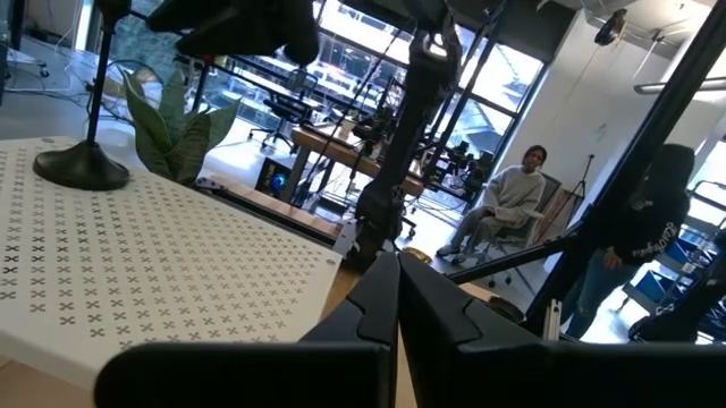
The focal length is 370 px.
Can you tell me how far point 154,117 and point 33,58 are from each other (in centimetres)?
474.4

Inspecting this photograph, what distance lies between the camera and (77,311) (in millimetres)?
203

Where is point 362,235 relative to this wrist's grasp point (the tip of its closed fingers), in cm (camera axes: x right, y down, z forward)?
(-1.6, 3.6, 63.1)

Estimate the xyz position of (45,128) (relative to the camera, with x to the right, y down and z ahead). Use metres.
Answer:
(-2.468, -0.612, 2.808)

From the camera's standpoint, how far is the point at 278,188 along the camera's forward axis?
2.67 metres

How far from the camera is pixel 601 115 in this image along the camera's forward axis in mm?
4638

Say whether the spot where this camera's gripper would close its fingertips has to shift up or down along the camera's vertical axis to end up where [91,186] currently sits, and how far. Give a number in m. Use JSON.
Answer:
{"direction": "up", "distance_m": 0.037}

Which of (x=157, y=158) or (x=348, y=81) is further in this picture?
(x=348, y=81)

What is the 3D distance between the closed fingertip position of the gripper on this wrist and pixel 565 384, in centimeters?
7.4

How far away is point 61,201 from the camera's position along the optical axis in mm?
285

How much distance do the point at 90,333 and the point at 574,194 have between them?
17.935 feet

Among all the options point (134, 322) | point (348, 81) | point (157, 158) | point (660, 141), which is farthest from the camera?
point (348, 81)

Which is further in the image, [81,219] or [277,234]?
[277,234]

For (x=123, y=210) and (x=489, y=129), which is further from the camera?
(x=489, y=129)

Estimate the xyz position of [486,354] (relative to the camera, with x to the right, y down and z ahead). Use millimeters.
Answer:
(16, 19, 48)

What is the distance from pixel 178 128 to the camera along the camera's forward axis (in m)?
0.50

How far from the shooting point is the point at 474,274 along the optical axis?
735 millimetres

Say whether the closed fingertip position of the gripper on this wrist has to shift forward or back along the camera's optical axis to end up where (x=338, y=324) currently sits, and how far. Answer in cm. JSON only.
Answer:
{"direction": "back", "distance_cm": 4.5}

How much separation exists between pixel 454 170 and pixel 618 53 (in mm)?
3683

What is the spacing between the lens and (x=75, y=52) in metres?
4.38

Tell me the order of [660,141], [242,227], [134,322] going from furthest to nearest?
[660,141], [242,227], [134,322]

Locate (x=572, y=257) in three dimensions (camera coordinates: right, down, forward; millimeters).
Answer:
(397, 96, 700)

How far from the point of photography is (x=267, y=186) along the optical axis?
106.77 inches

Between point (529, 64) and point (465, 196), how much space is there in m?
3.18

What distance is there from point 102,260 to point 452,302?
0.27 metres

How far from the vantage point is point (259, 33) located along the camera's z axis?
310 millimetres

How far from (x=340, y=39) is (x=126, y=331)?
4.48 m
